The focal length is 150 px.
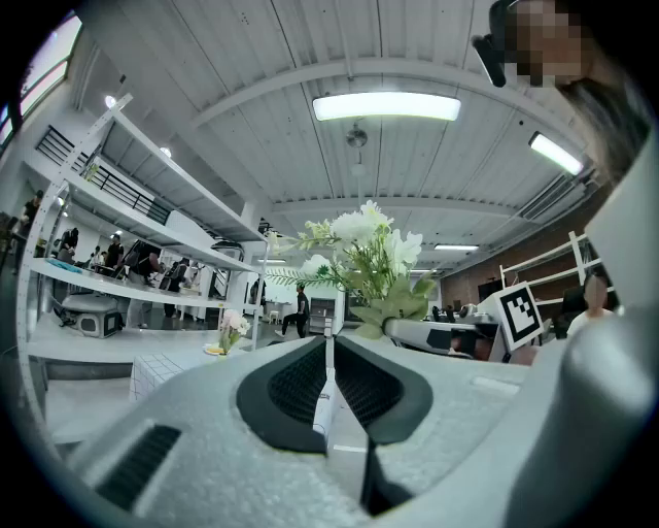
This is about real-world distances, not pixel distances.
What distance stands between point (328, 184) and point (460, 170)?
2.005 metres

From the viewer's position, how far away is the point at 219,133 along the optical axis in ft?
4.463

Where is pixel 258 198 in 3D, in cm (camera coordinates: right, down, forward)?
(-123.2, -107.9, 247.9)

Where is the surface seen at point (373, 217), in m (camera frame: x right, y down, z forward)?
(0.066, -0.065, 0.226)

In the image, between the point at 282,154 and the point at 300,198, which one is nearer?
the point at 282,154

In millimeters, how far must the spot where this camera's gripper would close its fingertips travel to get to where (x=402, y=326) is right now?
102

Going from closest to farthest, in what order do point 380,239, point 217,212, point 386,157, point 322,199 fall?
point 380,239 < point 217,212 < point 386,157 < point 322,199

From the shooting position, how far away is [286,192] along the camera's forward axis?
8.403 ft

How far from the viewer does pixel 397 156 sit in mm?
1695

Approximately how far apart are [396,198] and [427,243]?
242.5 cm

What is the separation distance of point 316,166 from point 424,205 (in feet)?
6.122

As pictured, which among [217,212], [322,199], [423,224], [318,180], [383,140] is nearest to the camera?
[217,212]

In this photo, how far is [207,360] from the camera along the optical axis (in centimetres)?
58.0

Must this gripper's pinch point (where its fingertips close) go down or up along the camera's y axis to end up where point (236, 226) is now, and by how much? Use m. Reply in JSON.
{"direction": "up", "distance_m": 0.438}

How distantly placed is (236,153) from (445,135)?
8.715ft

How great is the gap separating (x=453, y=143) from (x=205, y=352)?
9.831ft

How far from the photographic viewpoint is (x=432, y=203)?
229.8 centimetres

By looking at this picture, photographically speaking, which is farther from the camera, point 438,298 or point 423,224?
point 438,298

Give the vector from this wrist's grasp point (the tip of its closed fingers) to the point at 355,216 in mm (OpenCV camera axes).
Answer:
(30, -118, 112)

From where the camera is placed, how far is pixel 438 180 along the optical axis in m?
1.952

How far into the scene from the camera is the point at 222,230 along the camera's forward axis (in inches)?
67.31

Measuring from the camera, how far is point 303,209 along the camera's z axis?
2.708 metres

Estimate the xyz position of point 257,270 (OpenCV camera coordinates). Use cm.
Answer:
(-85.9, 12.6, 176.6)

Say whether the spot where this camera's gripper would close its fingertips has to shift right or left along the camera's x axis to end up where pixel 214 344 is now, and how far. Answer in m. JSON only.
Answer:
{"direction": "left", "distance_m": 0.696}

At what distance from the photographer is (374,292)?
22.7cm

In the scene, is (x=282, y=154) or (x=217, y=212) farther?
(x=282, y=154)

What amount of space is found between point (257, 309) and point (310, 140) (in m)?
2.150
